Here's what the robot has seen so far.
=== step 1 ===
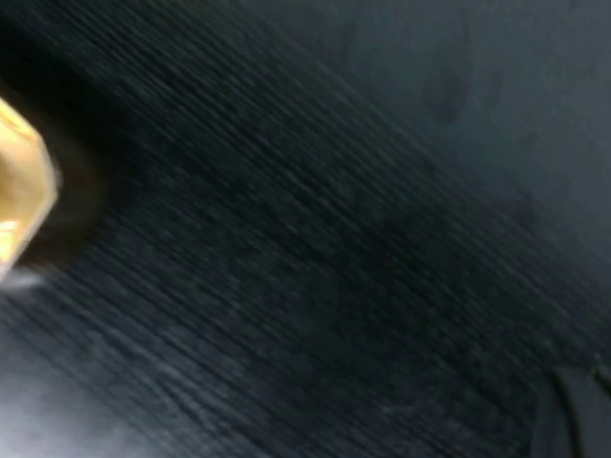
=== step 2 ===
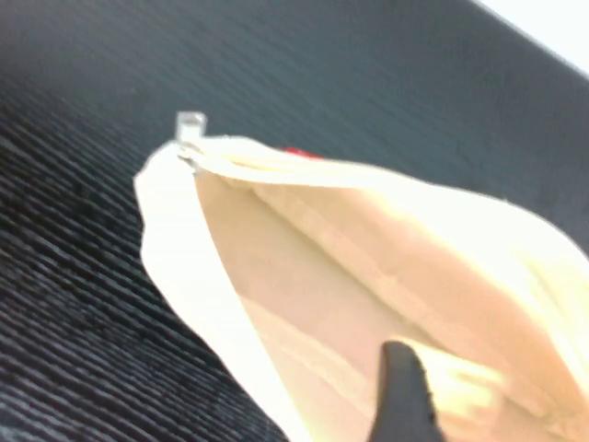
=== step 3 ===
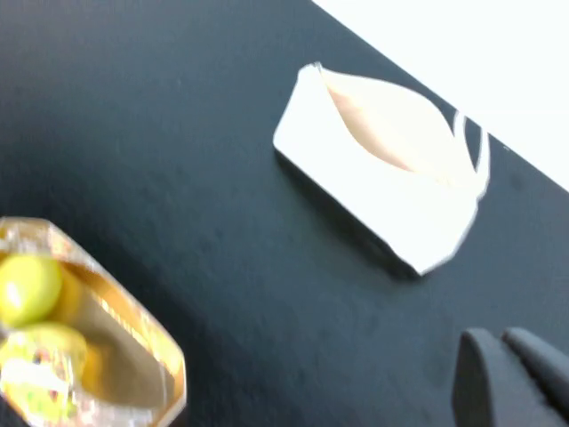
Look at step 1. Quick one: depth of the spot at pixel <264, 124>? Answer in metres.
0.377 metres
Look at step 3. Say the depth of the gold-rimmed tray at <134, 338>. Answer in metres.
0.437 metres
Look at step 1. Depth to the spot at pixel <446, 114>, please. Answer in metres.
0.383 metres
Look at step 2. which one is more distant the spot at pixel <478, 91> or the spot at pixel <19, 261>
The spot at pixel <478, 91>
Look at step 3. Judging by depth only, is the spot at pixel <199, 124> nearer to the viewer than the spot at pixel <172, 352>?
No
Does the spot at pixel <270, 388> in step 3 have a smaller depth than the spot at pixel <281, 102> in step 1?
No
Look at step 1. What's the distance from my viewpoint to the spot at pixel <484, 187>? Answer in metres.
0.381 metres
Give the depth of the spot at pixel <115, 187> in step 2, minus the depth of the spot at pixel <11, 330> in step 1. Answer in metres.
-0.108 metres
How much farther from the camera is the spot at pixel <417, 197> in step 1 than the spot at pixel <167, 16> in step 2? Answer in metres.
0.104 metres
